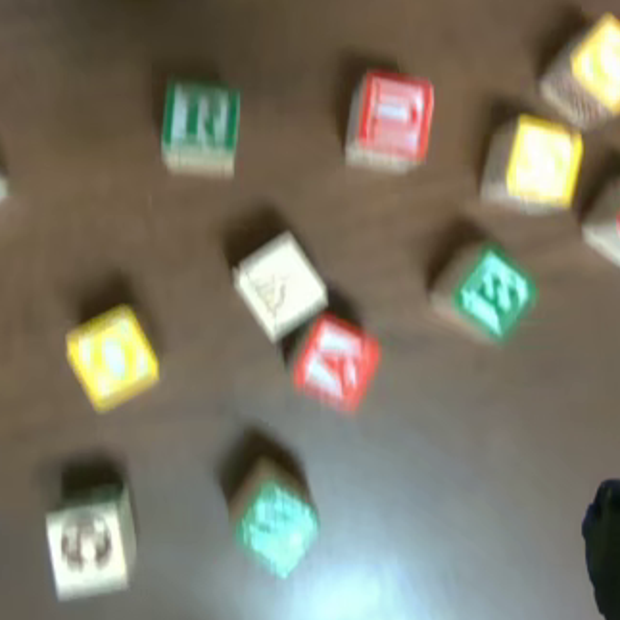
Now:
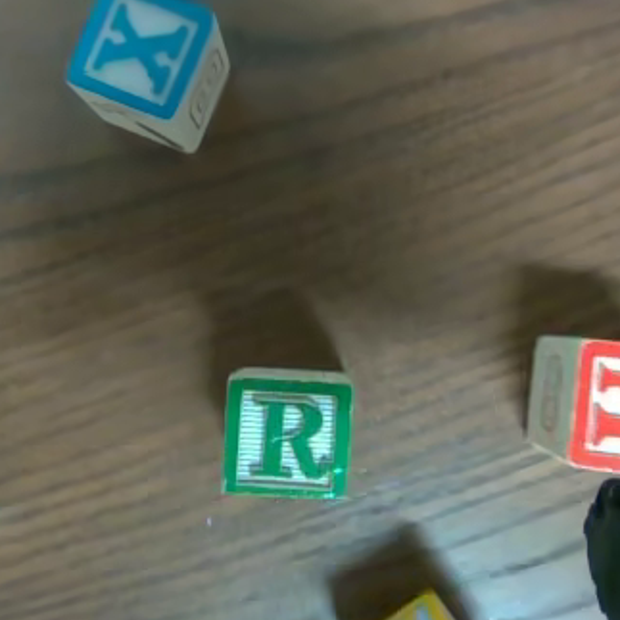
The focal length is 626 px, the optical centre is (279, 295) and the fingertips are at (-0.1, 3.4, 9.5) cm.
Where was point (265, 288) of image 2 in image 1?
[190, 57]
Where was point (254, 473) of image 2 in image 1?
[180, 139]
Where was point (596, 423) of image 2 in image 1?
[372, 122]
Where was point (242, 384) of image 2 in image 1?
[175, 84]
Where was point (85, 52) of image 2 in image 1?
out of view
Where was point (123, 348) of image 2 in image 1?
[99, 95]
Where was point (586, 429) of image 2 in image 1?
[366, 126]
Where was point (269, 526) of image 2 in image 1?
[187, 202]
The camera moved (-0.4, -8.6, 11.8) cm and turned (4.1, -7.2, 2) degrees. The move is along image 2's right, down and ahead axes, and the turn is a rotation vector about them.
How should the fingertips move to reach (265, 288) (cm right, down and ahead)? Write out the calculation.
Match in image 1: (190, 57)
Lens distortion: small
Without the rotation = (190, 57) rotated by (-4.1, 7.2, -2) degrees = (263, 111)
Shift in y = 111 − 288 = -177 px
Pixels from centre = 111 − 295 = -184 px
Depth = (focal length × move down − pixels from centre × move ahead) / shift = (626 × (-8.6) − (-184) × 11.8) / (-177) = (-5383.6 − (-2171.2)) / (-177) = -3212.4 / (-177) = 18.1 cm
Right of the camera = (x − centre x) × depth / focal length = (265 − 279) × 18.1 / 626 = -0.4 cm
Down from the camera = (y − centre y) × depth / focal length = (288 − 295) × 18.1 / 626 = -0.2 cm
From the fingertips = (right, down, depth) − fingertips = (-0.4, -0.2, 18.1) − (-0.1, 3.4, 9.5) = (-0.3, -3.6, 8.6) cm
Would closing now pinch that exact spot? no
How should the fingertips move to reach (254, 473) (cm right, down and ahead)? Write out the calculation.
Match in image 1: (180, 139)
Lens distortion: small
Without the rotation = (180, 139) rotated by (-4.1, 7.2, -2) degrees = (256, 190)
Shift in y = 190 − 473 = -283 px
Pixels from centre = 190 − 295 = -105 px
Depth = (focal length × move down − pixels from centre × move ahead) / shift = (626 × (-8.6) − (-105) × 11.8) / (-283) = (-5383.6 − (-1239)) / (-283) = -4144.6 / (-283) = 14.6 cm
Right of the camera = (x − centre x) × depth / focal length = (254 − 279) × 14.6 / 626 = -0.6 cm
Down from the camera = (y − centre y) × depth / focal length = (473 − 295) × 14.6 / 626 = 4.2 cm
From the fingertips = (right, down, depth) − fingertips = (-0.6, 4.2, 14.6) − (-0.1, 3.4, 9.5) = (-0.5, 0.8, 5.1) cm
Would closing now pinch that exact spot? no
